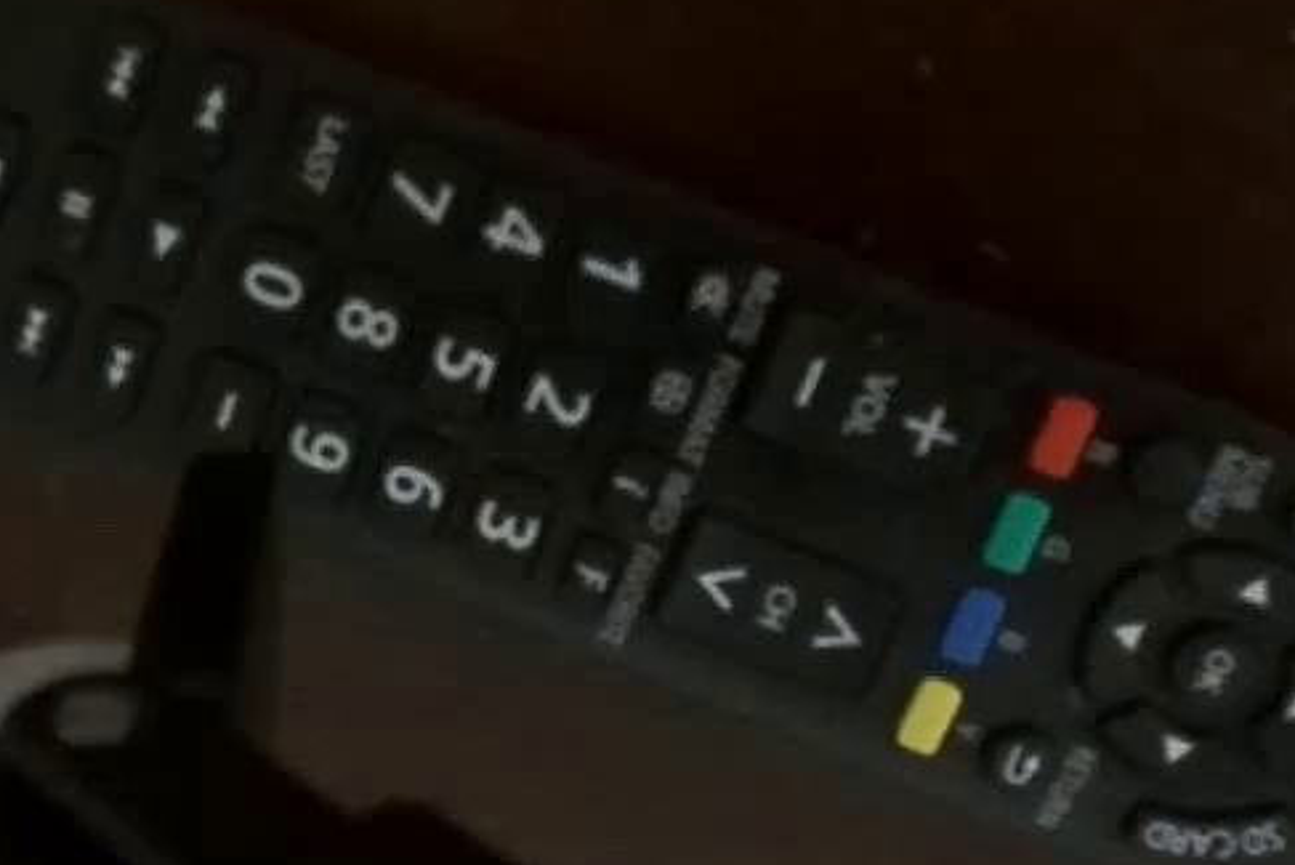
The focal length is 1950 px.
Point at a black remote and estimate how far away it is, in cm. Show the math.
Pixel: (846, 504)
Endpoints: (606, 657), (783, 235)
Apparent size = √((783 − 606)² + (657 − 235)²) = 458 px
Real size ≈ 4.8 cm
Distance from the camera = focal length × real size / apparent size = 1950 × 4.8 / 458 = 20.4 cm
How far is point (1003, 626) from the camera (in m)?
0.197
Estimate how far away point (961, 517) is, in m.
0.196
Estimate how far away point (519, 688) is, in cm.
23.3
